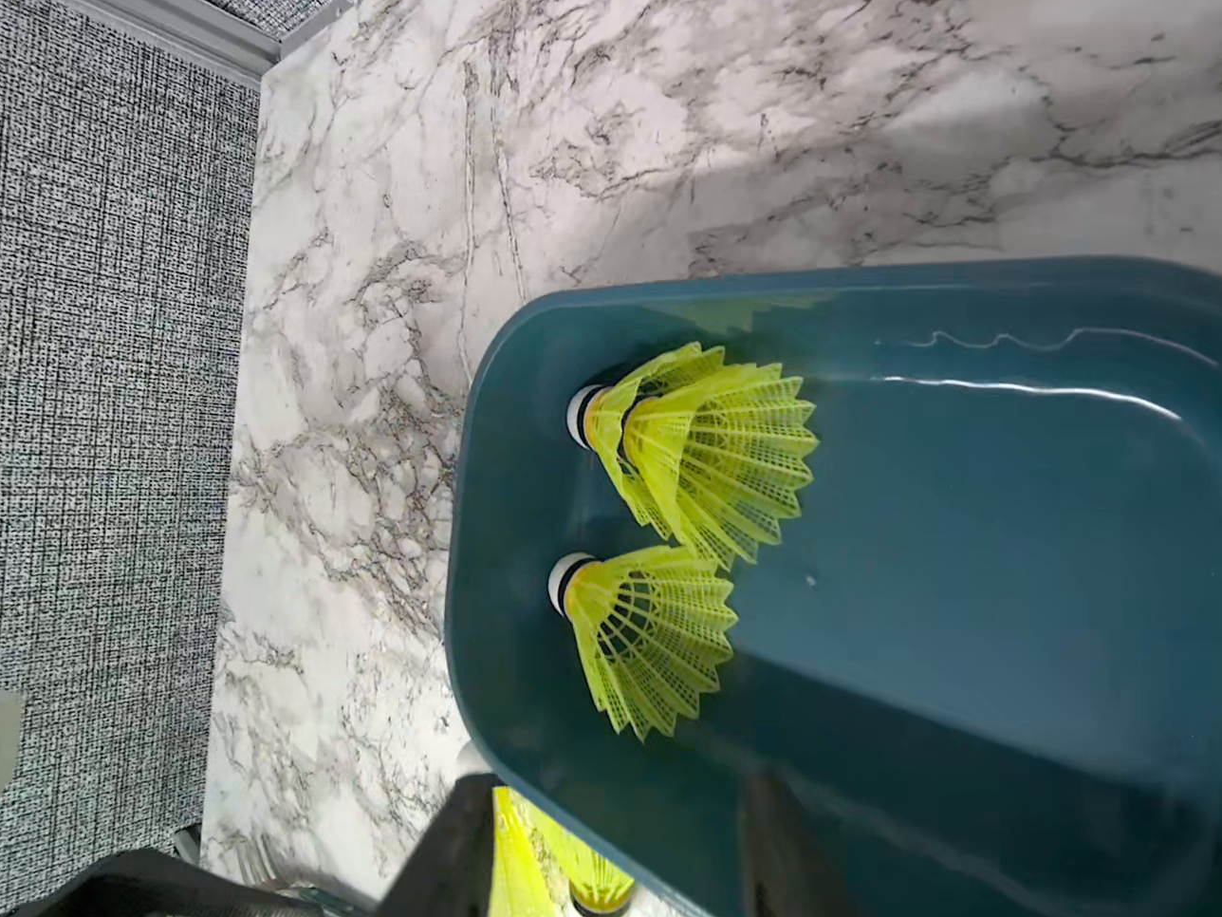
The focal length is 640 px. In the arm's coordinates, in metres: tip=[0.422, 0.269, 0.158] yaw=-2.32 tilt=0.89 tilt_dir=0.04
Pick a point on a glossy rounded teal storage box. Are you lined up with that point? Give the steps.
Glossy rounded teal storage box: at (1081, 669)
Spot straight below the gripper: (908, 670)
Error right in the picture: about 0.045 m
Error up in the picture: about 0.006 m
Picture right, in the arm's axes = (cos(yaw), sin(yaw)) = (cos(-2.32), sin(-2.32)) = (-0.681, -0.732)
Picture up, in the arm's axes = (-sin(yaw), cos(yaw)) = (0.732, -0.681)
Move = error right * picture right + error up * picture up = 0.045 * (-0.681, -0.732) + 0.006 * (0.732, -0.681) = (-0.026, -0.037) m
Goal = tip + move = (0.422, 0.269) + (-0.026, -0.037) = (0.396, 0.232) m
Distance to move = sqrt((-0.026)^2 + (-0.037)^2) = 0.045 m
Lined up (within 0.02 m)? 0.045 >= 0.02, so no
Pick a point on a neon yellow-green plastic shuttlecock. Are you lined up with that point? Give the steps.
Neon yellow-green plastic shuttlecock: at (720, 439)
Spot straight below the gripper: (908, 670)
Error right in the picture: about -0.051 m
Error up in the picture: about 0.070 m
Picture right, in the arm's axes = (cos(yaw), sin(yaw)) = (cos(-2.32), sin(-2.32)) = (-0.681, -0.732)
Picture up, in the arm's axes = (-sin(yaw), cos(yaw)) = (0.732, -0.681)
Move = error right * picture right + error up * picture up = -0.051 * (-0.681, -0.732) + 0.070 * (0.732, -0.681) = (0.086, -0.010) m
Goal = tip + move = (0.422, 0.269) + (0.086, -0.010) = (0.508, 0.259) m
Distance to move = sqrt(0.086^2 + (-0.010)^2) = 0.087 m
Lined up (within 0.02 m)? 0.087 >= 0.02, so no
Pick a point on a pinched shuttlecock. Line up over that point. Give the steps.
Pinched shuttlecock: at (644, 606)
Spot straight below the gripper: (908, 670)
Error right in the picture: about -0.096 m
Error up in the picture: about 0.012 m
Picture right, in the arm's axes = (cos(yaw), sin(yaw)) = (cos(-2.32), sin(-2.32)) = (-0.681, -0.732)
Picture up, in the arm's axes = (-sin(yaw), cos(yaw)) = (0.732, -0.681)
Move = error right * picture right + error up * picture up = -0.096 * (-0.681, -0.732) + 0.012 * (0.732, -0.681) = (0.074, 0.062) m
Goal = tip + move = (0.422, 0.269) + (0.074, 0.062) = (0.496, 0.331) m
Distance to move = sqrt(0.074^2 + 0.062^2) = 0.097 m
Already lined up (within 0.02 m)? 0.097 >= 0.02, so no
